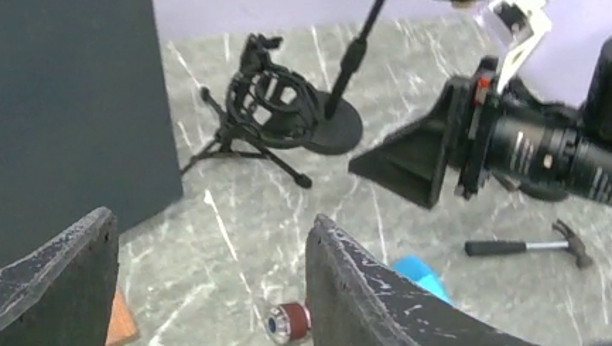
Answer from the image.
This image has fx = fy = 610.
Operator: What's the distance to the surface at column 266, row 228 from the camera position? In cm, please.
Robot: 71.5
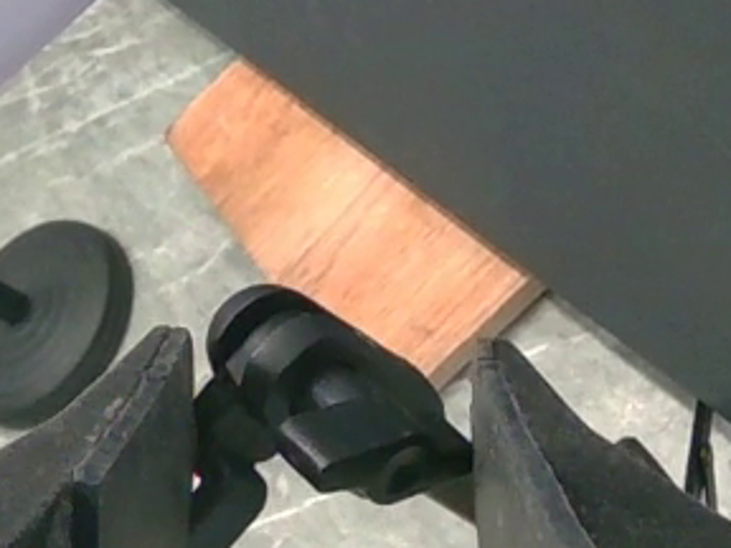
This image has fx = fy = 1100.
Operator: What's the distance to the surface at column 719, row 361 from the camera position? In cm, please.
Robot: 32.5
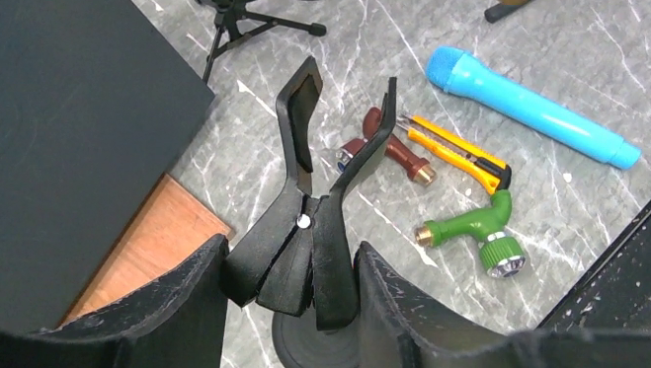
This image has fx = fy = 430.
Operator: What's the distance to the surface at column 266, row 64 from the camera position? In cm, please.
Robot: 54.4
